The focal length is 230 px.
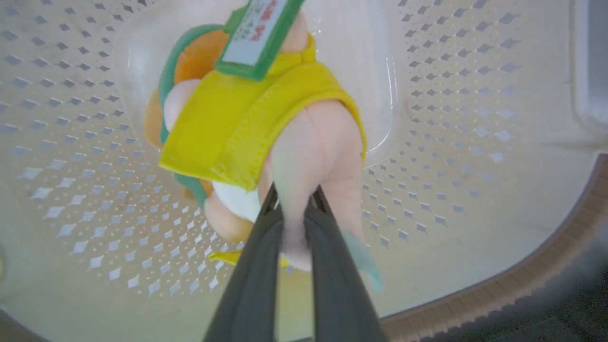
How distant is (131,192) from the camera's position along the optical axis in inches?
7.15

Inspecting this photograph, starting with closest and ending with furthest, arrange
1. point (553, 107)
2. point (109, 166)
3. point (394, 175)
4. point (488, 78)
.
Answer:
point (553, 107), point (488, 78), point (109, 166), point (394, 175)

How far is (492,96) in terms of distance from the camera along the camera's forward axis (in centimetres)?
14.0

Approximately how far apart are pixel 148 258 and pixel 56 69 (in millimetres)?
137

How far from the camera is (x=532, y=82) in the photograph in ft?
0.38

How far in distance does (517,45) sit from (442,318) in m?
0.15

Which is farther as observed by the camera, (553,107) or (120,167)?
(120,167)

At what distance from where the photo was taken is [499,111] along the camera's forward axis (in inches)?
5.41

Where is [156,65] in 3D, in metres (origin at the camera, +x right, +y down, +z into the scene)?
(-0.132, -0.093, 0.213)

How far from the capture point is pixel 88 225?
14.4 centimetres

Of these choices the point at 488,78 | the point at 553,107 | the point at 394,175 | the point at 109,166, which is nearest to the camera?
the point at 553,107

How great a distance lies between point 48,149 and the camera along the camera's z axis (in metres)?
0.14

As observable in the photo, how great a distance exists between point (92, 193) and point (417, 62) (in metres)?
0.27

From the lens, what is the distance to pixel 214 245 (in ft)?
0.57

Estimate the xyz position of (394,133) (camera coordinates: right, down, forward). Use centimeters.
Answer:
(9.6, -3.2, 23.2)

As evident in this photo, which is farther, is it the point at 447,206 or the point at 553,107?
the point at 447,206

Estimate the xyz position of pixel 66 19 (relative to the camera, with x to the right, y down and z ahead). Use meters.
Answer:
(-0.155, -0.098, 0.146)

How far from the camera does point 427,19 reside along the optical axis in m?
0.18

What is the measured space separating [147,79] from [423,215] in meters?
0.26

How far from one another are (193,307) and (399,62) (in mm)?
245

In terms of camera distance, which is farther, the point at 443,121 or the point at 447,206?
the point at 443,121

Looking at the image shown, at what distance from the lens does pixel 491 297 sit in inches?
3.88

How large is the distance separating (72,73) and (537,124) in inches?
11.36
